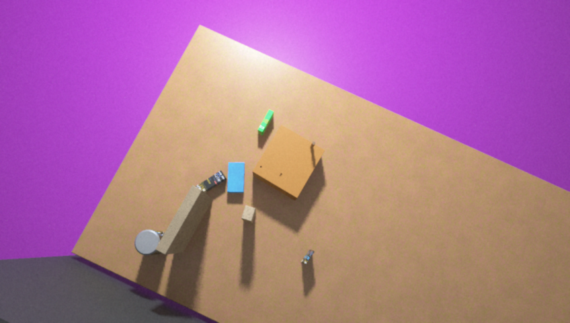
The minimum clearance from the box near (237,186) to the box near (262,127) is 4 inches.
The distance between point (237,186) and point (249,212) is 5 inches.
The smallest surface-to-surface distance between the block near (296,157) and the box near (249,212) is 4 inches.
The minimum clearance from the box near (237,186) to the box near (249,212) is 2 inches.
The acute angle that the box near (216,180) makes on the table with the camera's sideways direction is 34°.
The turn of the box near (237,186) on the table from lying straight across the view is 89°.
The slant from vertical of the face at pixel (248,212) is 90°.
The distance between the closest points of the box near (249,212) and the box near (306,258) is 7 inches.
